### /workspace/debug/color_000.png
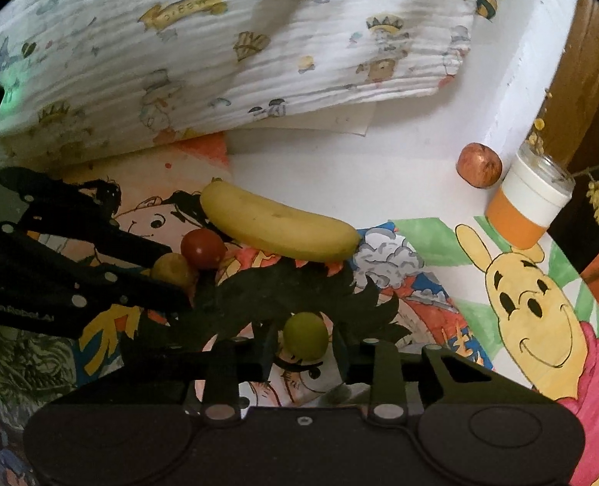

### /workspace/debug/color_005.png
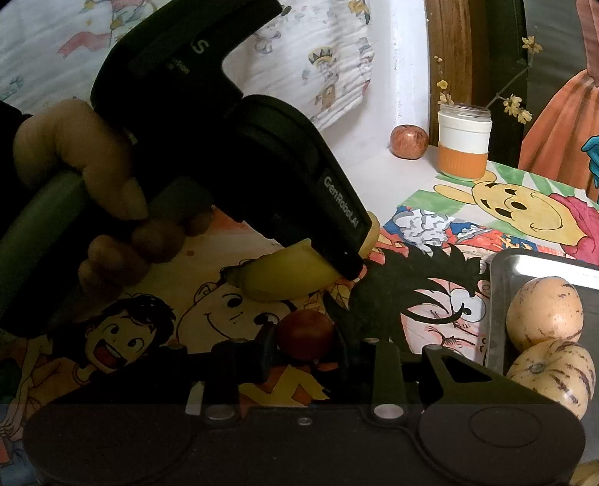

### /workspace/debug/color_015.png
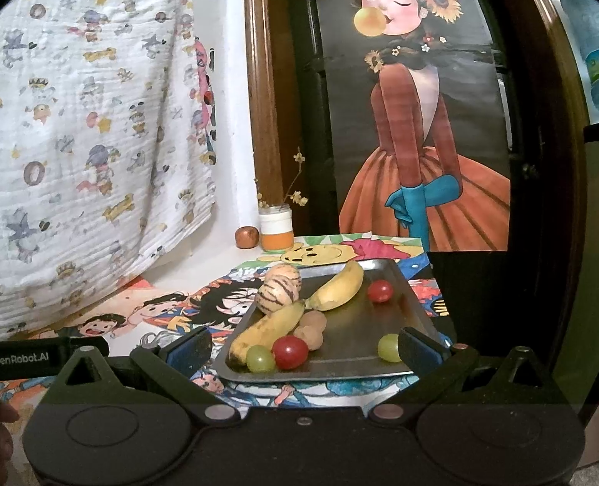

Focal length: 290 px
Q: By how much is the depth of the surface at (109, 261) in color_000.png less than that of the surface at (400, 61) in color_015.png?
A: 58.8 cm
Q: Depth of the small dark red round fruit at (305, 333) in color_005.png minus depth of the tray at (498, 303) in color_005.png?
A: around -3.2 cm
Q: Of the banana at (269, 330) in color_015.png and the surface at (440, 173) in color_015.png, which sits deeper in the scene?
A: the surface at (440, 173) in color_015.png
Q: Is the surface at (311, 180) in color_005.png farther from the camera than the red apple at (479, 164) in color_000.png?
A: no
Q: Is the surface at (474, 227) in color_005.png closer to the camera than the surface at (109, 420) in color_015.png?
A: no
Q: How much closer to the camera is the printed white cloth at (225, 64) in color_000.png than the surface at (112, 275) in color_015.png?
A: 20.1 cm
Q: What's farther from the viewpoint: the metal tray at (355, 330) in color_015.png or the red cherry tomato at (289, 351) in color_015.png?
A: the metal tray
